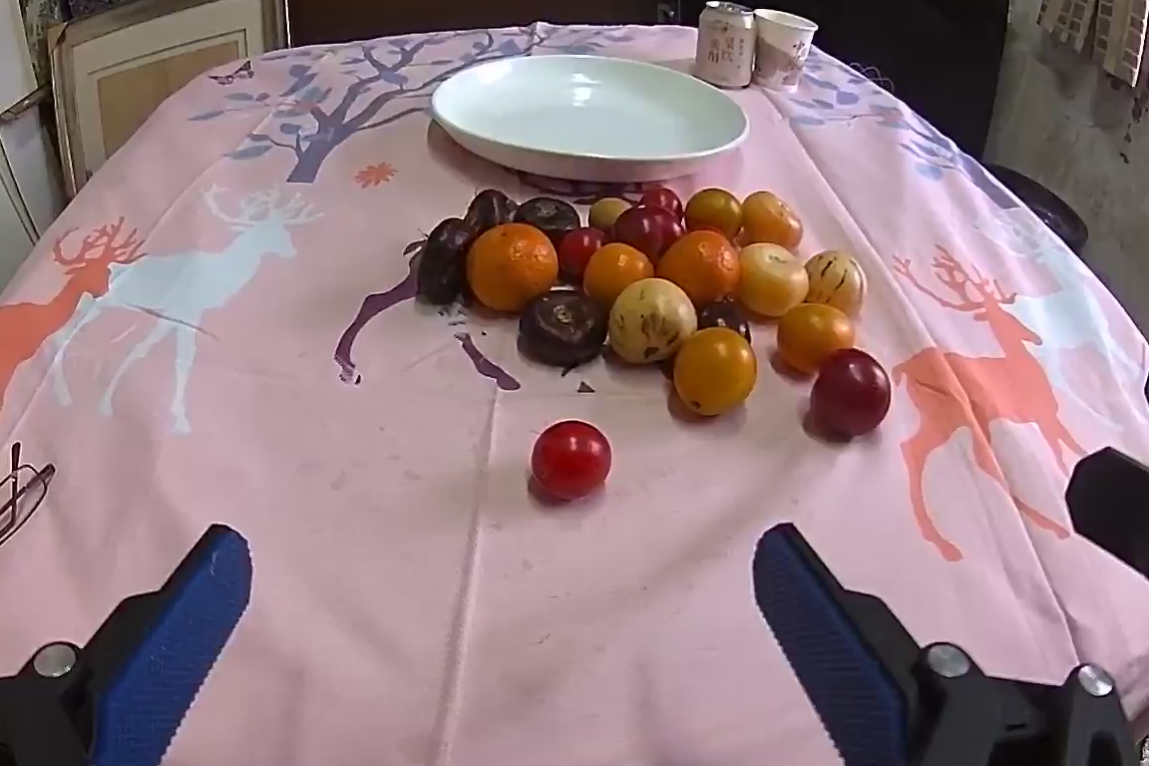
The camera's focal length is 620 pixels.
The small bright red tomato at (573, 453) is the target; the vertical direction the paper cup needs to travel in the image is down.
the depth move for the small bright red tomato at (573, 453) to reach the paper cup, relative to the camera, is farther
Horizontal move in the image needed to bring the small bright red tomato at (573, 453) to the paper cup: right.
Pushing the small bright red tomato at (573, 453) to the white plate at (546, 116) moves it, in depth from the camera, farther
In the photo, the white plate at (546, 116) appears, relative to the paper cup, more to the left.
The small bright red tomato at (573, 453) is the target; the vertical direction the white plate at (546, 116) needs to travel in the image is down.
